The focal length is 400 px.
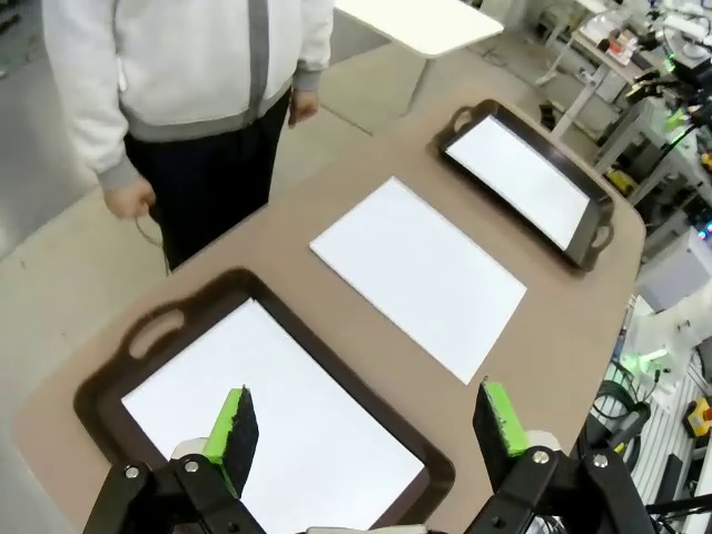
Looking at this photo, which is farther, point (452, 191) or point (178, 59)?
point (452, 191)

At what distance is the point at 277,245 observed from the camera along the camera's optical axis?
558 millimetres

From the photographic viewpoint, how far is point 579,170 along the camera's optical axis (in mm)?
794

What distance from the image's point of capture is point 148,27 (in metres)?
0.403

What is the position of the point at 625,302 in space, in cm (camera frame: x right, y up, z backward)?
(54.8, -6.4, -67.9)

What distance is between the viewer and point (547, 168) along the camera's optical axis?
2.620 ft

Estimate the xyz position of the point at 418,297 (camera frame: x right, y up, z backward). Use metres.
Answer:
(0.093, -0.039, -0.571)

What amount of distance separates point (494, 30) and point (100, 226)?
1.710 metres

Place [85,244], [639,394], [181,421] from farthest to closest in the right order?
[85,244], [639,394], [181,421]

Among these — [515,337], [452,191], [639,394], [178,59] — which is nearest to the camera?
[178,59]

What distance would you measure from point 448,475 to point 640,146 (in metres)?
2.658

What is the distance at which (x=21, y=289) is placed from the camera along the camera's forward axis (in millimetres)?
1216

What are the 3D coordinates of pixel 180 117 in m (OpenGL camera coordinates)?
(-0.270, 0.239, -0.557)

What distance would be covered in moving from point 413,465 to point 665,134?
2164 millimetres

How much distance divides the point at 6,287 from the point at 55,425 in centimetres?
134.9

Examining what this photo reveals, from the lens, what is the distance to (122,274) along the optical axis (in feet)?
4.517

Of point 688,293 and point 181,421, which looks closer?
point 181,421

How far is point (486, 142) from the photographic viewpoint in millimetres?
781

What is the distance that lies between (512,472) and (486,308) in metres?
0.529

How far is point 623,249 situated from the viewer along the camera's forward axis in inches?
29.63

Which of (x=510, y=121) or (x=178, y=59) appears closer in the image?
(x=178, y=59)

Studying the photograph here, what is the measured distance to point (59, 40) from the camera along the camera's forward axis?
0.343 m

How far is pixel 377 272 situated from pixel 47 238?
60.85 inches
